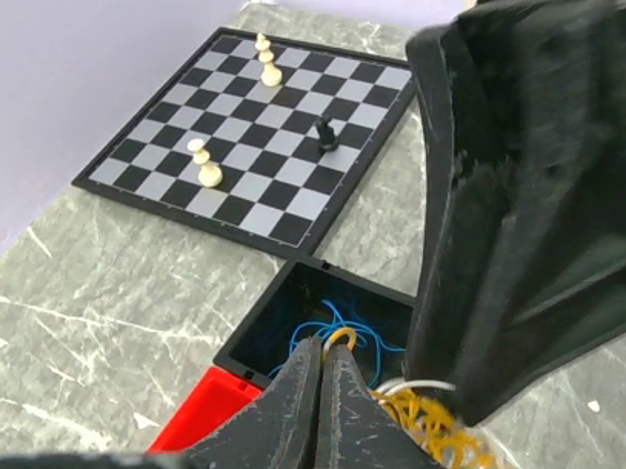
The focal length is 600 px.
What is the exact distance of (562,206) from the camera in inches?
6.39

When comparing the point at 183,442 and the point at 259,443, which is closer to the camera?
the point at 259,443

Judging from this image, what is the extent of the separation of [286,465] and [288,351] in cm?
46.8

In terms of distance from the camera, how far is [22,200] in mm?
708

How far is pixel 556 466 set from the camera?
437 millimetres

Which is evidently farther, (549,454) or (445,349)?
(549,454)

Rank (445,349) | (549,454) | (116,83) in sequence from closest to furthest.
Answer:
(445,349)
(549,454)
(116,83)

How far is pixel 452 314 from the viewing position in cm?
19.8

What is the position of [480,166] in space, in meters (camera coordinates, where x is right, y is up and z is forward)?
(0.054, 0.022, 0.195)

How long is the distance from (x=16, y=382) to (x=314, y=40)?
563mm

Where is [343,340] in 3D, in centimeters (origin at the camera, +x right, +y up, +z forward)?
(2.8, -9.5, 53.4)

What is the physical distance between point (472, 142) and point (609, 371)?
373 mm

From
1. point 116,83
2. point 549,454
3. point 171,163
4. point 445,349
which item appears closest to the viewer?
point 445,349

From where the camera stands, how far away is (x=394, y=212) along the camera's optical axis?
62.8cm

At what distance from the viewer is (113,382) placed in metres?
0.564

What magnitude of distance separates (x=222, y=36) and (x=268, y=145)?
24.5cm

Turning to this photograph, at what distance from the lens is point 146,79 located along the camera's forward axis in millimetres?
813

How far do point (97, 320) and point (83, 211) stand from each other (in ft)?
0.526

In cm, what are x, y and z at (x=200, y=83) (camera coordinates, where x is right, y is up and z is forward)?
(-14.2, 19.1, 79.7)

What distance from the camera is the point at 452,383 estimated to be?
0.185m

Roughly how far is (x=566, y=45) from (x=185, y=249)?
0.540 m

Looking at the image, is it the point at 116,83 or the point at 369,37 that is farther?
the point at 369,37

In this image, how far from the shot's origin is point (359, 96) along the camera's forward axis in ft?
2.381
